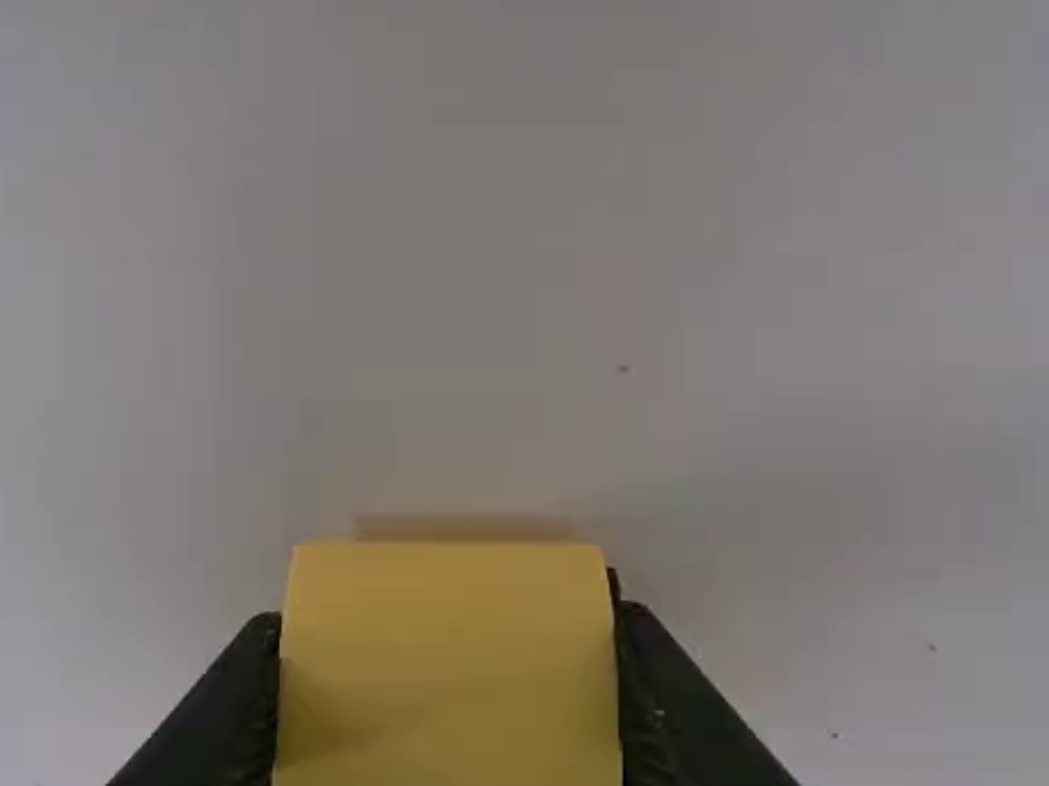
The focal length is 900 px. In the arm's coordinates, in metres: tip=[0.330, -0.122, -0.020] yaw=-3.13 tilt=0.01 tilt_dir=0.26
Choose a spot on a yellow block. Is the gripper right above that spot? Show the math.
Yellow block: pixel (450, 704)
Going straight down, the gripper lands at: (450, 658)
Gap right in the image ≈ 0.000 m
Gap up in the image ≈ 0.008 m, ignoring height (the point only appears below the landing spot because of the viewpoint)
Image right, in the arm's axes = (cos(yaw), sin(yaw)) = (cos(-3.13), sin(-3.13)) = (-1.000, -0.012)
Image up, in the arm's axes = (-sin(yaw), cos(yaw)) = (0.012, -1.000)
Move = gap right * image right + gap up * image up = 0.000 * (-1.000, -0.012) + 0.008 * (0.012, -1.000) = (0.000, -0.008) m
New position = tip + move = (0.330, -0.122) + (0.000, -0.008) = (0.330, -0.130) m
Distance to move = sqrt(0.000^2 + (-0.008)^2) = 0.008 m
Lined up (within 0.02 m)? 0.008 < 0.02, so yes
